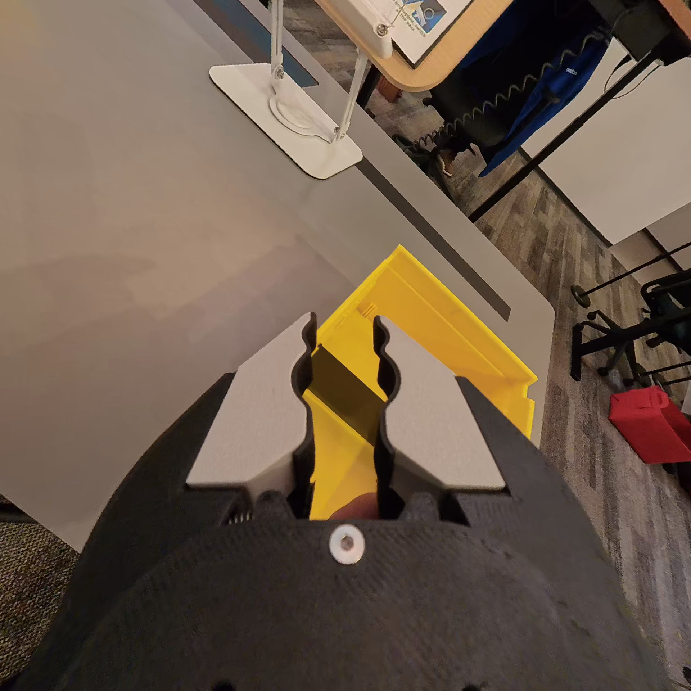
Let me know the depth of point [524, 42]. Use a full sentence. The camera is separated from point [524, 42] by 149.6 centimetres.
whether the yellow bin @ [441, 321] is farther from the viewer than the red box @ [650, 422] no
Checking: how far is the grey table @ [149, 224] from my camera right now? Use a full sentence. The camera sees the grey table @ [149, 224] at a depth of 29.2 centimetres.
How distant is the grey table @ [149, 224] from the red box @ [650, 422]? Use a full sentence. The segment joining the red box @ [650, 422] and the grey table @ [149, 224] has a length of 273.7 centimetres.
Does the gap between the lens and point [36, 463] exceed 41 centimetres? no
